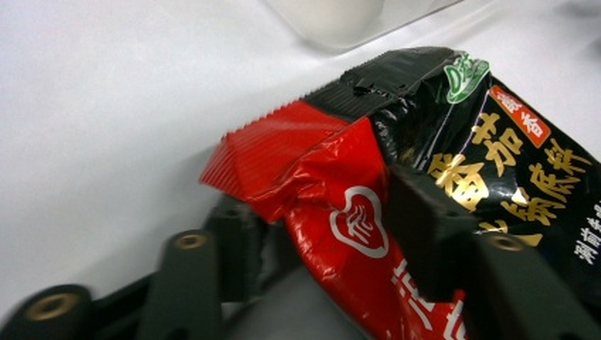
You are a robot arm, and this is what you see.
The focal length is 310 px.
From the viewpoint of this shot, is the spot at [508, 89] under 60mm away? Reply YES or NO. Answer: NO
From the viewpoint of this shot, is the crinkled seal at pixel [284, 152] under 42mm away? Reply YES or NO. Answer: NO
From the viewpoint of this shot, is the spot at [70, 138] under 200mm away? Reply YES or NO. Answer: YES
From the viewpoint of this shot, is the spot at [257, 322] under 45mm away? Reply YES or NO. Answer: NO
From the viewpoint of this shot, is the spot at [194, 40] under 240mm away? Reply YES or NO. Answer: YES
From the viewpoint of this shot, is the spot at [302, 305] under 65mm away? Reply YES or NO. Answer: NO
